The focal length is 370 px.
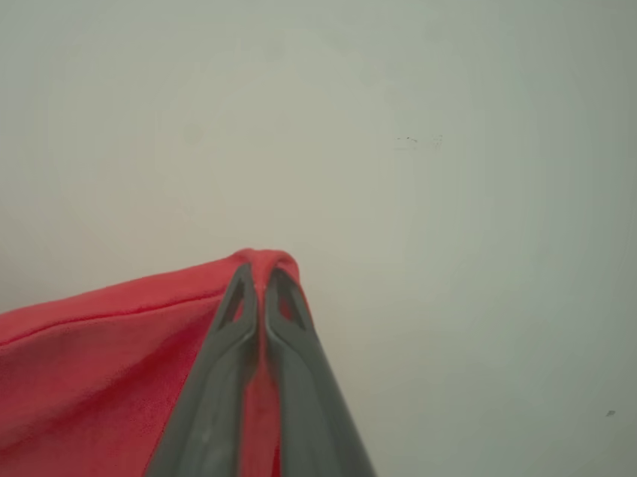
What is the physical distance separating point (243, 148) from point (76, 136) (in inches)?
4.65

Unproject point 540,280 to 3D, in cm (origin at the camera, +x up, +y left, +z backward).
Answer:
(-2.8, -14.3, -25.2)

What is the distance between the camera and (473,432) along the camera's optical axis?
26.8 centimetres

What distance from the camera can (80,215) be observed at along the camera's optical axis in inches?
10.00

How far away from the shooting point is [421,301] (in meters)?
0.256

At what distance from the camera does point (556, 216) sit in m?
0.259

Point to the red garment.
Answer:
[18,393]

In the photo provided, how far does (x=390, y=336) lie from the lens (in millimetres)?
260

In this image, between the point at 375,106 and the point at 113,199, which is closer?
the point at 113,199

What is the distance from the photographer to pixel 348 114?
0.932 ft

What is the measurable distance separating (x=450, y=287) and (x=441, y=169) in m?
0.088

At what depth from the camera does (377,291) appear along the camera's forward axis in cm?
25.6

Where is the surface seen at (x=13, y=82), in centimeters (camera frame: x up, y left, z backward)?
(11.2, 21.5, -24.0)

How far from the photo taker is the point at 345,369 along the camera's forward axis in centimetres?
26.5

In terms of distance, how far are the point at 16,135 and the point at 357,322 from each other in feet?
0.921

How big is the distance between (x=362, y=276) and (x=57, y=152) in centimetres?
23.4
